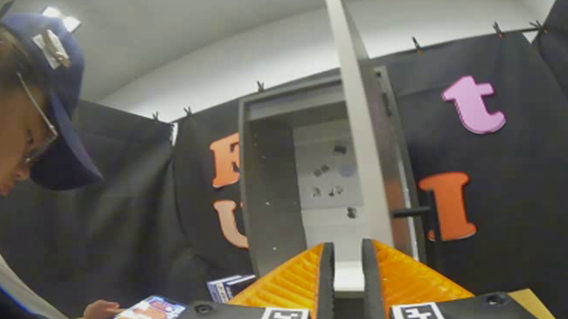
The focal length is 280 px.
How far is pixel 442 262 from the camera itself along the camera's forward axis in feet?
2.308

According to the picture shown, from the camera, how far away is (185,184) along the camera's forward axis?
1.242 m

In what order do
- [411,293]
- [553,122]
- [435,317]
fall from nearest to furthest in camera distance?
[435,317], [411,293], [553,122]

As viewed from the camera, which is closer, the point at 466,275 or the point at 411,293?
the point at 411,293

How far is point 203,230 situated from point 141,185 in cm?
37.3

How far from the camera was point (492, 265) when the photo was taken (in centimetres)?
61.6

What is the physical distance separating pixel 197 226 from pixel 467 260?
40.14 inches

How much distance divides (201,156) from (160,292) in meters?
0.721

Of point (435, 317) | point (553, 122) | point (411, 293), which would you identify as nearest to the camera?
point (435, 317)

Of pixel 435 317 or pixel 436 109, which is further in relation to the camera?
pixel 436 109

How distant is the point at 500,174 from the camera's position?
653 millimetres

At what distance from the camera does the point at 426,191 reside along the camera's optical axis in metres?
0.761

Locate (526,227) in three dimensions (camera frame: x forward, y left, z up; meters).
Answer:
(0.580, -0.683, -0.246)

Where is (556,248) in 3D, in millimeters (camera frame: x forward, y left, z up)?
(504, -776, -329)

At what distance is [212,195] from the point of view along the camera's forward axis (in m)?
1.154

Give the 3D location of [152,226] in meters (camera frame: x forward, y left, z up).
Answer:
(1.134, 0.593, -0.334)

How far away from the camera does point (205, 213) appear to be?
1141 mm

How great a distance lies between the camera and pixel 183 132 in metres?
1.416

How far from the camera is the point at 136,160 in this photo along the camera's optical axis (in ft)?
4.035

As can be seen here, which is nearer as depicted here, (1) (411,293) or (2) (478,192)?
(1) (411,293)

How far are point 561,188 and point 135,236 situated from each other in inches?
61.32

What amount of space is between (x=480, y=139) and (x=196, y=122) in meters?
1.263

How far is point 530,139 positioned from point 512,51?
38.3 centimetres
